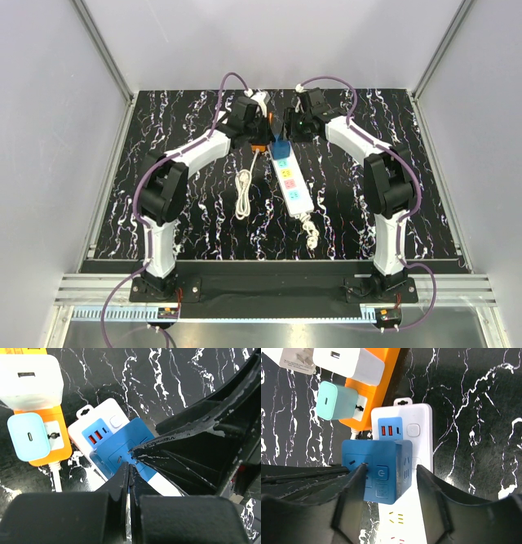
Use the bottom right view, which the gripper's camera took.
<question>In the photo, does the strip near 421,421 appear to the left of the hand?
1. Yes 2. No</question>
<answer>2</answer>
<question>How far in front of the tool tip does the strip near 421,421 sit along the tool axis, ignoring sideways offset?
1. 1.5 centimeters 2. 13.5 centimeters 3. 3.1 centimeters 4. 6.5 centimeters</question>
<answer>4</answer>
